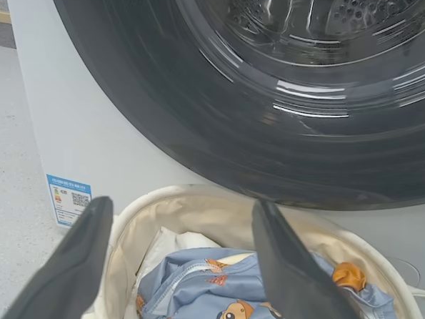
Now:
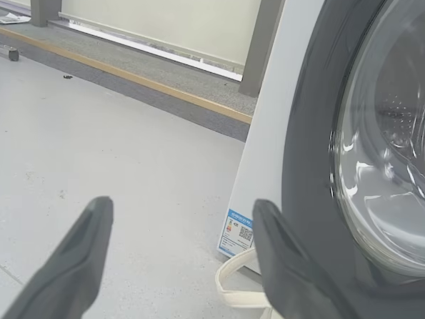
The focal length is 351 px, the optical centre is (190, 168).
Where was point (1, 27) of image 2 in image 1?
out of view
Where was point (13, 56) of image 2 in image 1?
out of view
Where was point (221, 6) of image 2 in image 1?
out of view
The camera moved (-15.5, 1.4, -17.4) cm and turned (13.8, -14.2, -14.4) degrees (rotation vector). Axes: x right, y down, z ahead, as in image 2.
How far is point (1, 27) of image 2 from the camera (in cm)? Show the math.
Same point in image 1: out of view, so can't triangulate
Depth by eye ~ 152.8 cm
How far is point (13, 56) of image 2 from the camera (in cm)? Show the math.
Same point in image 1: out of view, so can't triangulate
Depth by eye ~ 143.3 cm
